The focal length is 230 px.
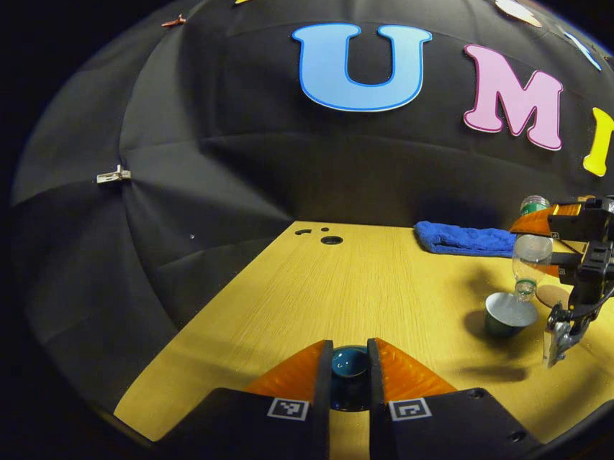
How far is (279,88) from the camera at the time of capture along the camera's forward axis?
1.507 ft

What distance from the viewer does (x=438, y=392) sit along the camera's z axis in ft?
0.189

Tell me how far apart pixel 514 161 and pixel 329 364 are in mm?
675

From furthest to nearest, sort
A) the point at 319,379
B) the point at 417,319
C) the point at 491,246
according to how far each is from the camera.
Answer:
1. the point at 491,246
2. the point at 417,319
3. the point at 319,379

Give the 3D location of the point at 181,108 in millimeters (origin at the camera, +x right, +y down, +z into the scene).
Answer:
(-378, -386, 493)

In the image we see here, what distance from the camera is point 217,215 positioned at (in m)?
0.635

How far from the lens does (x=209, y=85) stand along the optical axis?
47.3 centimetres

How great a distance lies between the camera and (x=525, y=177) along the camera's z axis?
0.400 metres

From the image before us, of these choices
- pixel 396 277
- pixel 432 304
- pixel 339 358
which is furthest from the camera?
pixel 396 277

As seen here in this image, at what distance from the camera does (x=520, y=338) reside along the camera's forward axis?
0.549ft

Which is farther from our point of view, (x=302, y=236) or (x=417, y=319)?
(x=302, y=236)

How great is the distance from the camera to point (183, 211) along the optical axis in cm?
58.6

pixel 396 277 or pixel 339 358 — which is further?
pixel 396 277

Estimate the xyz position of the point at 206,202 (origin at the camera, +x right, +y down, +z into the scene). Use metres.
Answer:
(-0.291, -0.090, 0.612)

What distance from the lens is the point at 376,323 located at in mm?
267

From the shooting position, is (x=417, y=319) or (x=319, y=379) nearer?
(x=319, y=379)

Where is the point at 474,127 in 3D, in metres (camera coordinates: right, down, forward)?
(0.393, -0.295, 0.392)

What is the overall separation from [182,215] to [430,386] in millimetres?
676

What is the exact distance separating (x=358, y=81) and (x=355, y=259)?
46.0 centimetres

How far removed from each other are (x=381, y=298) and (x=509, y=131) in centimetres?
57.2

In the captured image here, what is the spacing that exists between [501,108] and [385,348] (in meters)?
0.641

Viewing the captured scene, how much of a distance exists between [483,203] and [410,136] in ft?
0.988

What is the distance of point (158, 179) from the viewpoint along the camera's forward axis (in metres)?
0.521
